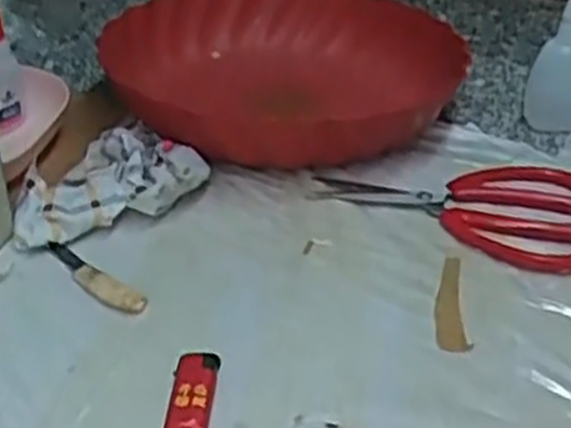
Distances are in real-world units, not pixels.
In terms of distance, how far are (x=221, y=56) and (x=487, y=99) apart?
0.210 metres

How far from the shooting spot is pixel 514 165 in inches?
23.02

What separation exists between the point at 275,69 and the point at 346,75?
5.9 cm

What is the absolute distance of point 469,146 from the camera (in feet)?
2.018

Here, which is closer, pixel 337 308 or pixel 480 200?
pixel 337 308

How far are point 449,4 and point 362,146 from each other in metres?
0.344

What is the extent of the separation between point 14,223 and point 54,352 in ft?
0.345

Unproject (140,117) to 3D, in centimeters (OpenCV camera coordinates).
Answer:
(-9.2, -6.1, 58.6)

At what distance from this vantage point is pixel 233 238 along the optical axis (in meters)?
0.522

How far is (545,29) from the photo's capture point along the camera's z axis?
31.19 inches

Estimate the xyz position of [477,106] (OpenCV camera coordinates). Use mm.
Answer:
(142, -79, 680)

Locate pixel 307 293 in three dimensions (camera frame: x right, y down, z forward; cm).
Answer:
(1.2, 4.2, 48.0)

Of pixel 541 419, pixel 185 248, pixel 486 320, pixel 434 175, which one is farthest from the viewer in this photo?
pixel 434 175

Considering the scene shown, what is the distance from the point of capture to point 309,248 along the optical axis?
51.0 centimetres

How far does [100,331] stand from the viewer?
1.496 ft

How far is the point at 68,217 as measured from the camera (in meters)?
0.516

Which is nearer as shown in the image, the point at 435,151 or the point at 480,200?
the point at 480,200

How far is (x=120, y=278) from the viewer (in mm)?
486

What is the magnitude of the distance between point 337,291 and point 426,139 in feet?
0.598

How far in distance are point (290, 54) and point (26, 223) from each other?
0.296 meters

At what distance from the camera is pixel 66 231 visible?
0.513m

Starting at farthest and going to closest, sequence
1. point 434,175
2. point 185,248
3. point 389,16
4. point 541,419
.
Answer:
point 389,16
point 434,175
point 185,248
point 541,419
